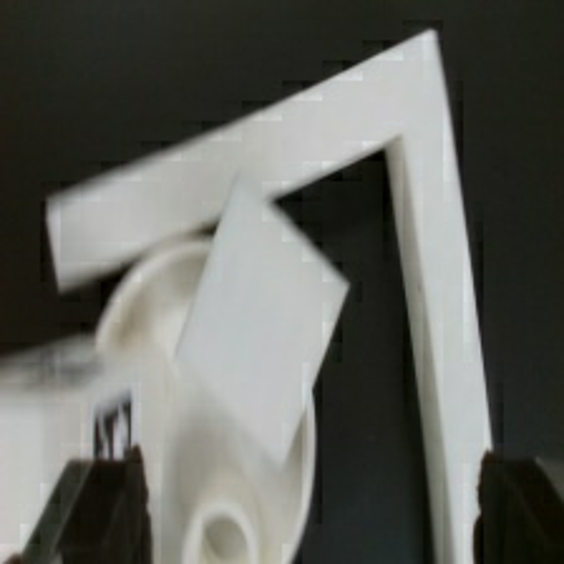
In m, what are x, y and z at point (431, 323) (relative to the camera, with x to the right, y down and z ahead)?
(0.062, 0.011, 0.171)

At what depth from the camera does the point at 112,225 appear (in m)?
0.169

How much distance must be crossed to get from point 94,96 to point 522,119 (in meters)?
0.213

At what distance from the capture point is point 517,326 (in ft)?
0.663

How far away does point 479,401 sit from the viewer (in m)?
0.172

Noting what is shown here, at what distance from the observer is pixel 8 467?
111 millimetres

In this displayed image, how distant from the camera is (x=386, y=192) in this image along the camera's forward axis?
19.9 centimetres

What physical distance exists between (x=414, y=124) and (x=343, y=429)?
0.091 meters

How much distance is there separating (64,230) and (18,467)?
0.240ft

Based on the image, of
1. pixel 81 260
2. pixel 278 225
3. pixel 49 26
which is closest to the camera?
pixel 278 225

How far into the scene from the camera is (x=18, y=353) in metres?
0.202

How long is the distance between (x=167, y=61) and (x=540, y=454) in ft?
0.719

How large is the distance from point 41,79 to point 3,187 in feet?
0.119

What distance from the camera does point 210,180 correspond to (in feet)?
0.552

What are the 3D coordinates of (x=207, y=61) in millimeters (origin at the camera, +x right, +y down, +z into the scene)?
(-39, -60, 197)

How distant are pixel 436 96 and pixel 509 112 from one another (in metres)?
0.057

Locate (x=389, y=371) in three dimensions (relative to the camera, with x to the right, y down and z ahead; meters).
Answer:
(0.052, 0.027, 0.202)

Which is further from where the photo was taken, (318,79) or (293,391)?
(318,79)

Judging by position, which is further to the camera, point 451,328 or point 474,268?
point 474,268

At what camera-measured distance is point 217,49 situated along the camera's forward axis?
0.197 meters

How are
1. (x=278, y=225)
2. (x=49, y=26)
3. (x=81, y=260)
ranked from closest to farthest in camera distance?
(x=278, y=225) < (x=81, y=260) < (x=49, y=26)

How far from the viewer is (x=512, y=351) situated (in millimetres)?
202

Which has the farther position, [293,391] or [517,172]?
[517,172]
